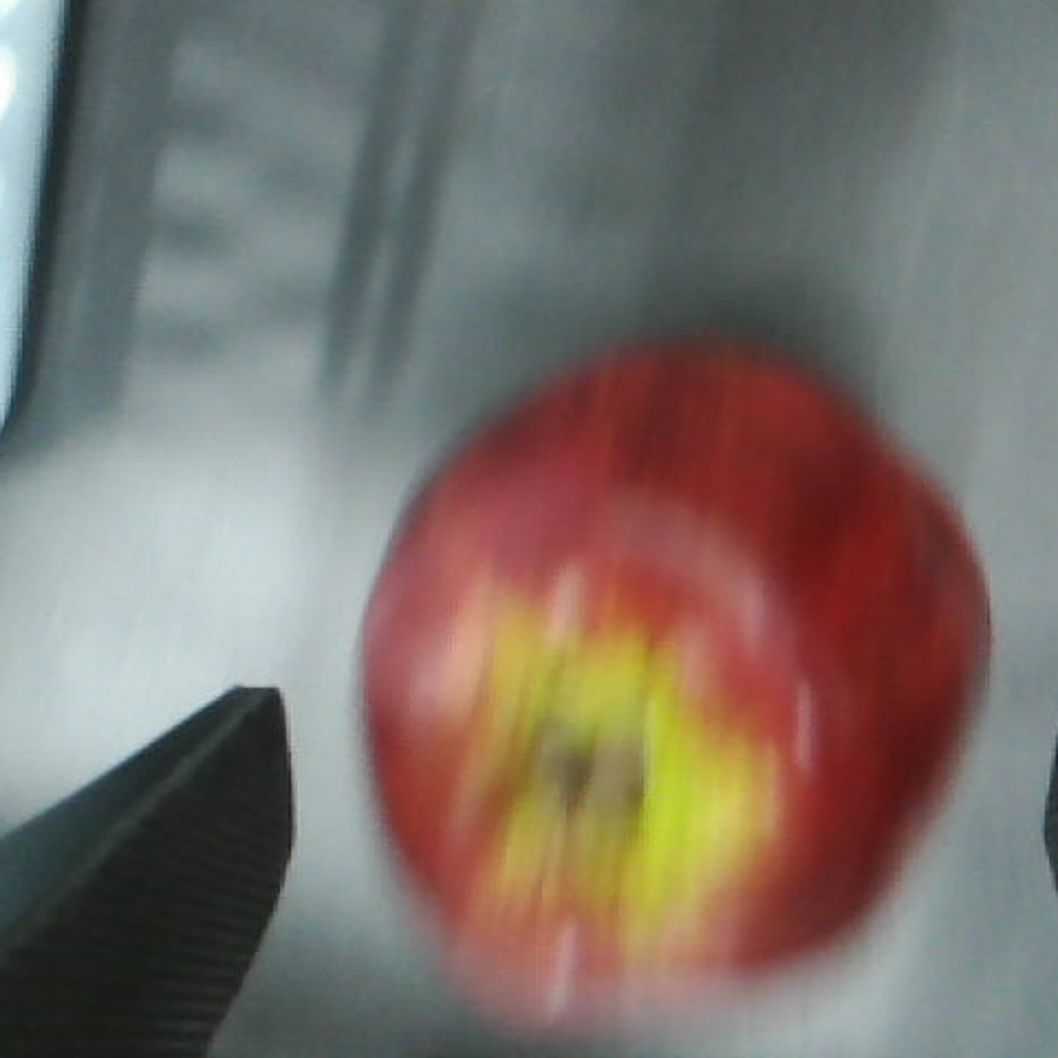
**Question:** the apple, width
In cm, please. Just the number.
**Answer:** 8

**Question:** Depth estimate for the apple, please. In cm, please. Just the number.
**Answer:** 12

